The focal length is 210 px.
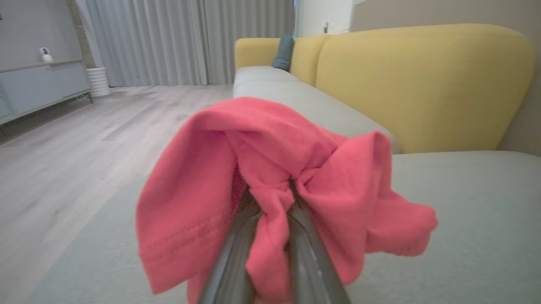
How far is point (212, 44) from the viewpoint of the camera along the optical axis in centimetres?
329.8

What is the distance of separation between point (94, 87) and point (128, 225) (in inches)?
128.87

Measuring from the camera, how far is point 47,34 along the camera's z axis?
2170 mm

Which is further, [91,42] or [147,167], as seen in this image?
[91,42]

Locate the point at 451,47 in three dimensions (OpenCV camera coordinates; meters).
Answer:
(0.508, -0.322, 0.553)

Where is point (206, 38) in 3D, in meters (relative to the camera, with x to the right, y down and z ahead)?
(-1.023, -1.959, 3.239)

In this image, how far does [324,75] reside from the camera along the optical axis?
4.623 ft

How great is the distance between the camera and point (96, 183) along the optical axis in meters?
1.018

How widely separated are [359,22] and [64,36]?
3.427 m

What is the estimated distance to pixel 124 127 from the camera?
67.52 inches

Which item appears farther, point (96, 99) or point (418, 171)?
point (96, 99)

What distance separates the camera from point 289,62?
2.271m

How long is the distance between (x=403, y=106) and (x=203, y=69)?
3.371m

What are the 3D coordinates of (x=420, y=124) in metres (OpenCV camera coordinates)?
(0.484, -0.118, 0.655)

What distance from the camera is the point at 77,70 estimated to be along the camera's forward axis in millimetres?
2195

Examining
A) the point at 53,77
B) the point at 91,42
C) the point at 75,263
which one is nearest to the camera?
the point at 75,263

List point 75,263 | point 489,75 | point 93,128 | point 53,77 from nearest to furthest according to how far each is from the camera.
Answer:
point 75,263
point 489,75
point 93,128
point 53,77

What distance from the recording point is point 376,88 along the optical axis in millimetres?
853

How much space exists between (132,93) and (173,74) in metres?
0.795

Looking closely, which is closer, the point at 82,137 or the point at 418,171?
the point at 418,171

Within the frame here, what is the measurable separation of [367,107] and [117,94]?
335.0cm

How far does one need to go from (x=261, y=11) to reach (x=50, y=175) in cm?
338.6

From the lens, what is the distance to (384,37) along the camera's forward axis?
834 millimetres
